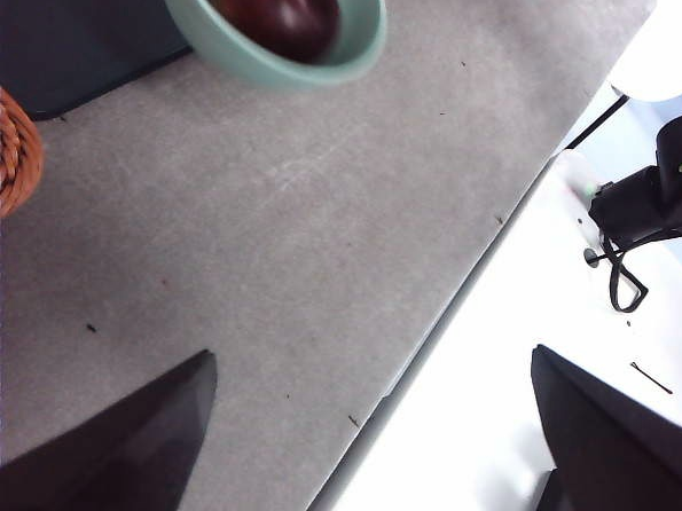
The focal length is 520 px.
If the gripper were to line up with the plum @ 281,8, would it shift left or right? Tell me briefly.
Left, that's it.

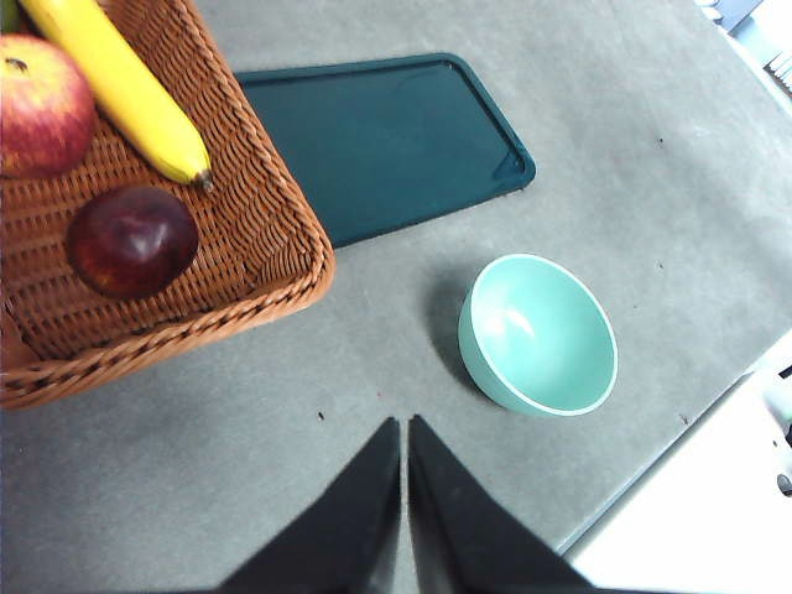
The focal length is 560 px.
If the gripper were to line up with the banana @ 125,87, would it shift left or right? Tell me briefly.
Left, that's it.

